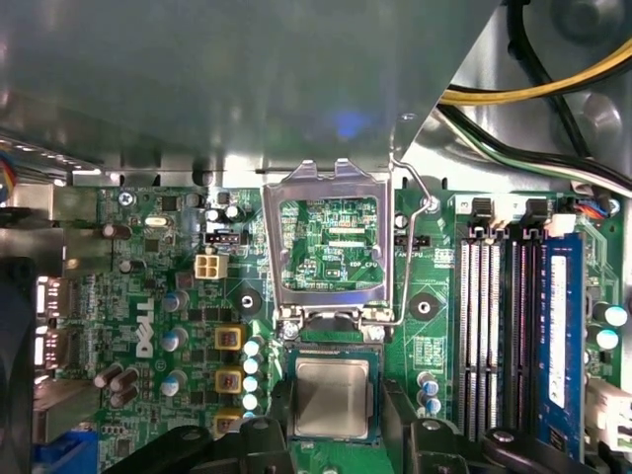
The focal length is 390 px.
Determine whether point (106, 32) is positioned at a distance of less than 10 centimetres from the camera. True or false?
true
which one is more distant the green motherboard at pixel (427, 341) or the large grey metal box at pixel (198, 88)
the green motherboard
Distance, the green motherboard at pixel (427, 341) to the large grey metal box at pixel (198, 88)? [cm]
13.1 centimetres
Determine the distance from the cpu at pixel (332, 397) to point (153, 175). [cm]
12.8 centimetres
what is distance between point (129, 458) and point (416, 189)
[cm]
13.5 centimetres
From where this photo was taken, how far away is the cpu at pixel (332, 397)? [cm]
16.1 centimetres
Give me the direct distance from point (106, 32) to point (106, 362). [cm]
15.5 centimetres
Seen from the camera, which is farther off, point (416, 189) or point (120, 39)?
point (416, 189)
